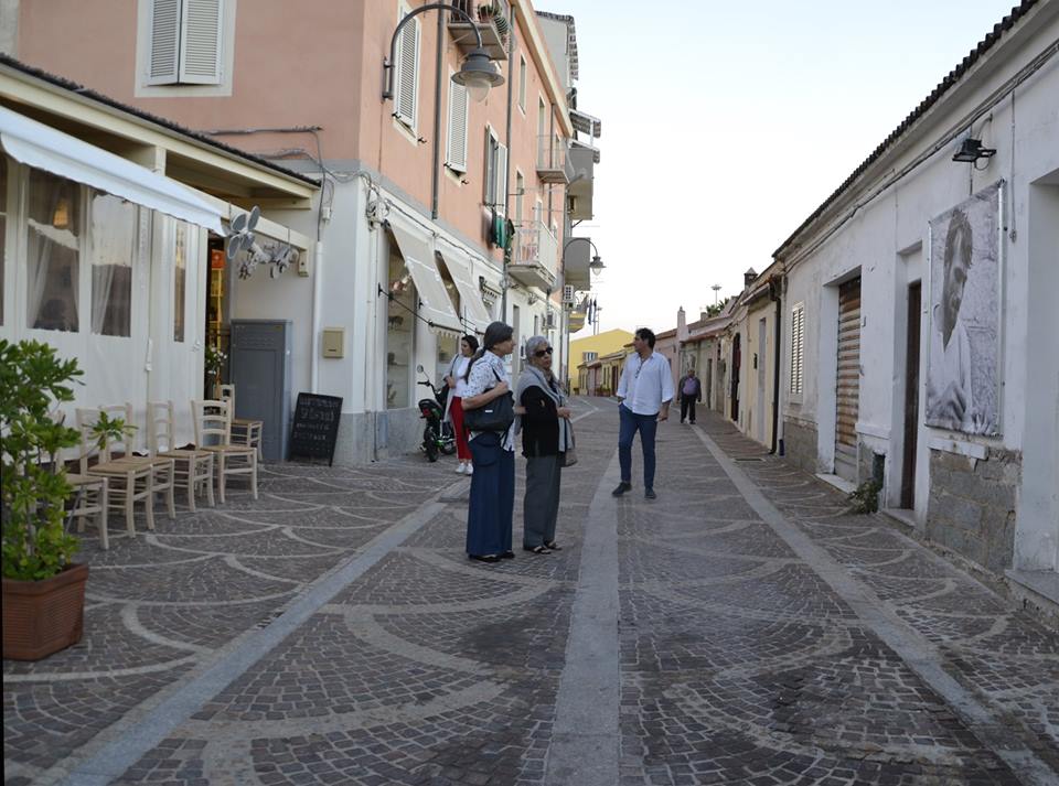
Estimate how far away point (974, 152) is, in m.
6.090
